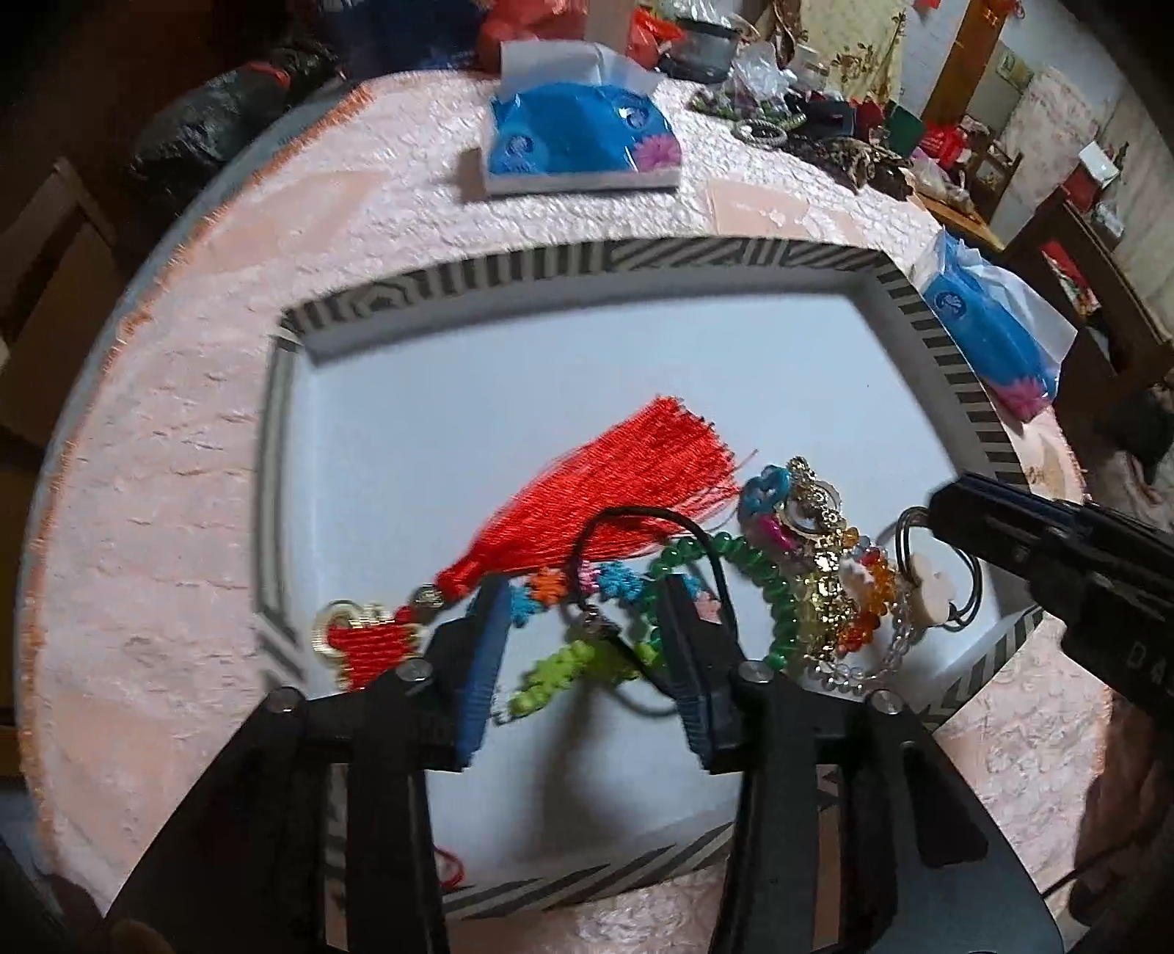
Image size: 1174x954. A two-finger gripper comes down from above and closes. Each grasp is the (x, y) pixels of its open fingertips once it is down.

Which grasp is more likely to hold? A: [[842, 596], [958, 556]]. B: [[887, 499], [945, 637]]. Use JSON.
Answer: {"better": "B", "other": "slips"}

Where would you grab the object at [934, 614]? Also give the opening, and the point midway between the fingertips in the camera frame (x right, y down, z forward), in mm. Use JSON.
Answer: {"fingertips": [[887, 498], [937, 644]], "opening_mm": 71, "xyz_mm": [148, 40, 157]}

